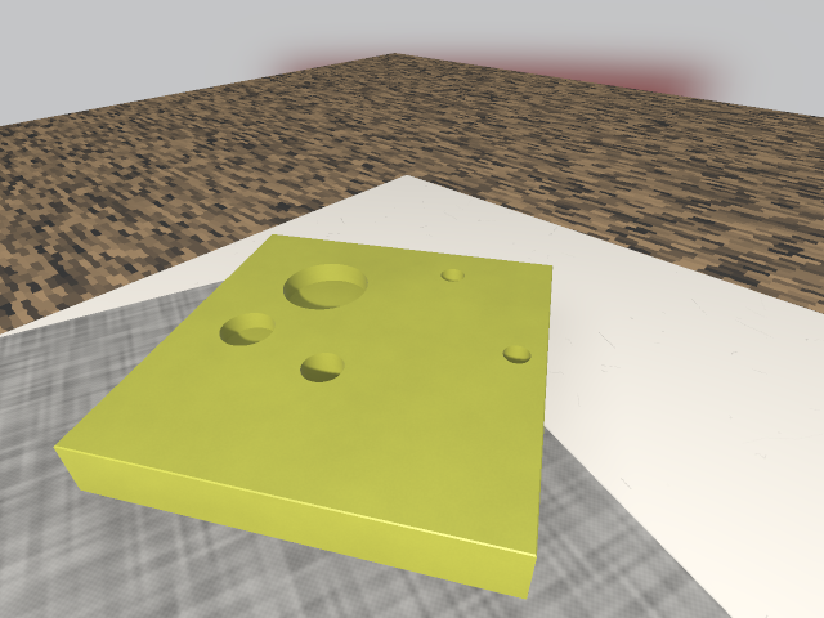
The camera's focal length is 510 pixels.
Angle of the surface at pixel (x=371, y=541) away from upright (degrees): 0
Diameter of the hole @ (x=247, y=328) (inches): 1.1
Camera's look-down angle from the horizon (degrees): 35
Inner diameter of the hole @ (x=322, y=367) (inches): 0.8
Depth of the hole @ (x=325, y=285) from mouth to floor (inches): 0.5
